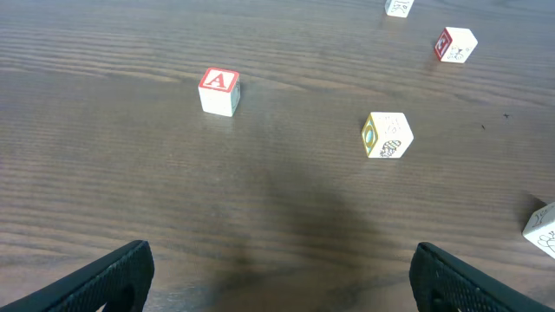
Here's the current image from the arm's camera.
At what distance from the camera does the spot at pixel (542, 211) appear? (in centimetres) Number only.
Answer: 22
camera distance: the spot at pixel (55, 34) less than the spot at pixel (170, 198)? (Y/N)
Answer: N
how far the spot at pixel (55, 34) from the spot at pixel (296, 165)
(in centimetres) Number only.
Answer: 33
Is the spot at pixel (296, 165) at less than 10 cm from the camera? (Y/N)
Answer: N
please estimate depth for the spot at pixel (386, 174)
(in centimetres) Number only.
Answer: 24
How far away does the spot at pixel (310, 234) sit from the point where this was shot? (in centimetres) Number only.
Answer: 21
